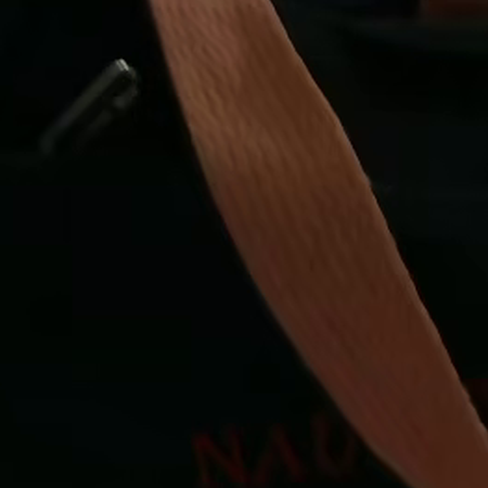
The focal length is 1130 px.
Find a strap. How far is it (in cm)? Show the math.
Position in the image: (284, 190)
Edge pixels: (258, 288), (384, 226)
Apparent size = √((384 - 258)² + (288 - 226)²) = 140 px
Physical size ≈ 2.6 cm
Depth = focal length × physical size / apparent size = 1130 × 2.6 / 140 = 21.0 cm
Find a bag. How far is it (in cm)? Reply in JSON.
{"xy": [62, 355], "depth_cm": 21.0}
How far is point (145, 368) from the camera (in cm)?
21.3
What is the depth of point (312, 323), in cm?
20.9
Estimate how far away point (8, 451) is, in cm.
21.2
